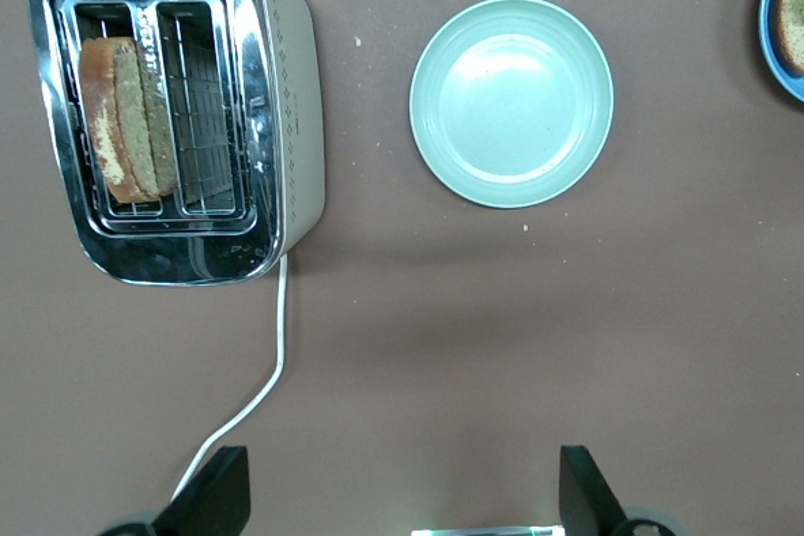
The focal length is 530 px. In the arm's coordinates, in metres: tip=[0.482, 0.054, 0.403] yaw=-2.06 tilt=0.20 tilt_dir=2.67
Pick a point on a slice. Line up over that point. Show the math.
Slice: at (125, 108)
Where the gripper would land: (427, 206)
Offset right in the image: about -0.179 m
Offset up in the image: about 0.106 m
Image right, in the arm's axes = (cos(yaw), sin(yaw)) = (cos(-2.06), sin(-2.06)) = (-0.470, -0.883)
Image up, in the arm's axes = (-sin(yaw), cos(yaw)) = (0.883, -0.470)
Move = offset right * image right + offset up * image up = -0.179 * (-0.470, -0.883) + 0.106 * (0.883, -0.470) = (0.178, 0.108) m
New position = tip + move = (0.482, 0.054) + (0.178, 0.108) = (0.660, 0.162) m
Length of the move = sqrt(0.178^2 + 0.108^2) = 0.208 m
Lined up before the move (within 0.02 m)? 0.208 >= 0.02, so no
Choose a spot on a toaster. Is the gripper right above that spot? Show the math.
Toaster: at (222, 30)
Where the gripper would land: (427, 206)
Offset right in the image: about -0.127 m
Offset up in the image: about 0.154 m
Image right, in the arm's axes = (cos(yaw), sin(yaw)) = (cos(-2.06), sin(-2.06)) = (-0.470, -0.883)
Image up, in the arm's axes = (-sin(yaw), cos(yaw)) = (0.883, -0.470)
Move = offset right * image right + offset up * image up = -0.127 * (-0.470, -0.883) + 0.154 * (0.883, -0.470) = (0.196, 0.040) m
New position = tip + move = (0.482, 0.054) + (0.196, 0.040) = (0.678, 0.094) m
Length of the move = sqrt(0.196^2 + 0.040^2) = 0.200 m
Lined up (within 0.02 m)? 0.200 >= 0.02, so no
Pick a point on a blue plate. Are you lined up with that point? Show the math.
Blue plate: at (512, 87)
Where the gripper would land: (427, 206)
Offset right in the image: about 0.086 m
Offset up in the image: about 0.119 m
Image right, in the arm's axes = (cos(yaw), sin(yaw)) = (cos(-2.06), sin(-2.06)) = (-0.470, -0.883)
Image up, in the arm's axes = (-sin(yaw), cos(yaw)) = (0.883, -0.470)
Move = offset right * image right + offset up * image up = 0.086 * (-0.470, -0.883) + 0.119 * (0.883, -0.470) = (0.065, -0.132) m
New position = tip + move = (0.482, 0.054) + (0.065, -0.132) = (0.547, -0.078) m
Length of the move = sqrt(0.065^2 + (-0.132)^2) = 0.147 m
Lined up (within 0.02 m)? 0.147 >= 0.02, so no
